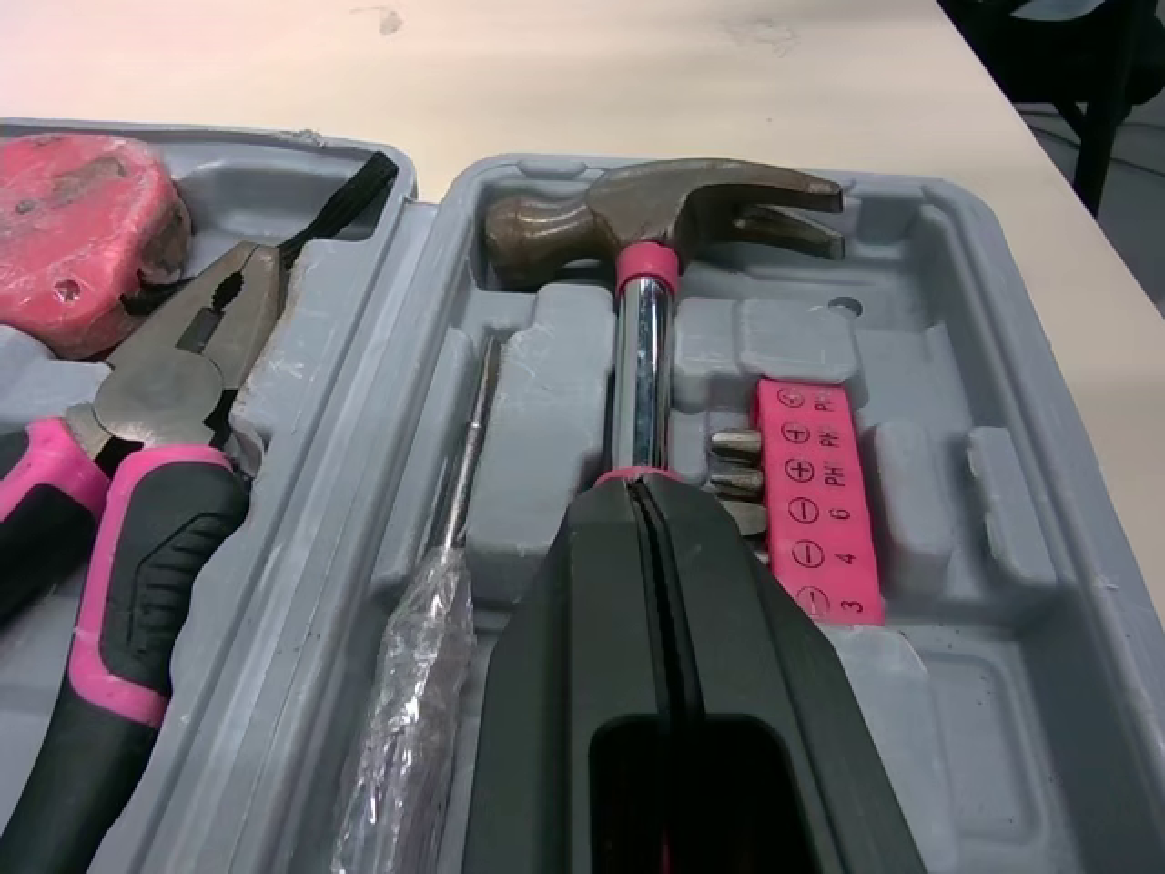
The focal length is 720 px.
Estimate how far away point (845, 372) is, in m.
0.127
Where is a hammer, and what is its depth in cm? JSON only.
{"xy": [641, 346], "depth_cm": 13.2}
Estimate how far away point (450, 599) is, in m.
0.105
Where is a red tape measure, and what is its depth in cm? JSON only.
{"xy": [71, 228], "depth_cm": 15.0}
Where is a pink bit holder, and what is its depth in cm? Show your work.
Pixel: (810, 490)
Opposite edges: (767, 510), (865, 494)
Size in the image = √((865 - 767)² + (510 - 494)²) = 99 px
Actual size ≈ 1.6 cm
Distance = focal length · actual size / size in the image = 720 · 1.6 / 99 = 11.6 cm
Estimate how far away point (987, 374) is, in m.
0.131
